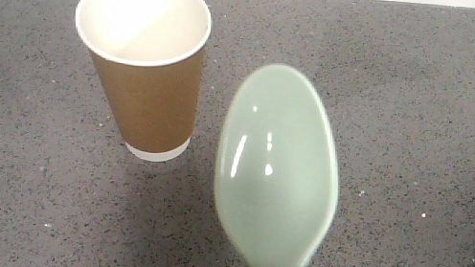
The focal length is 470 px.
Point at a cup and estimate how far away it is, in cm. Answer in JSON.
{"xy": [144, 25], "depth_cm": 35.9}
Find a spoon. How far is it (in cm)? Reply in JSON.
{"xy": [276, 186], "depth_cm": 12.3}
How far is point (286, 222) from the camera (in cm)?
12.1
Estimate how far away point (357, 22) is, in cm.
55.4
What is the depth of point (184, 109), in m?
0.366
